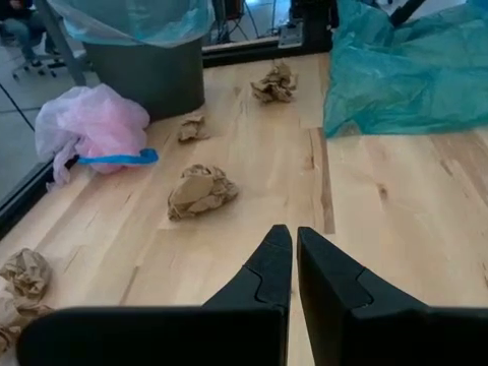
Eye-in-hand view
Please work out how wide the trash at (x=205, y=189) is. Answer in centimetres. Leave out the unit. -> 6.0
